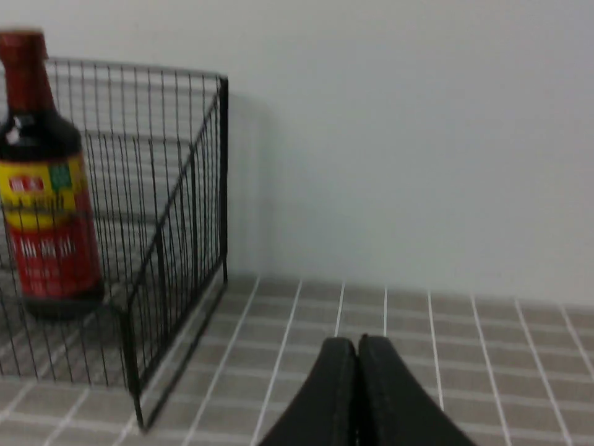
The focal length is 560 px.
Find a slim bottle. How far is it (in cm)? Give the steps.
Position in the image: (36, 141)
Endpoints: (18, 29), (64, 319)
Apparent size = √((64 − 18)² + (319 − 29)²) = 294 px
True size ≈ 23.9 cm
Depth = focal length × true size ÷ apparent size = 560 × 23.9 ÷ 294 = 45.5 cm
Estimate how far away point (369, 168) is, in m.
0.583
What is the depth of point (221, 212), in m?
0.587
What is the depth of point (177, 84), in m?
0.561
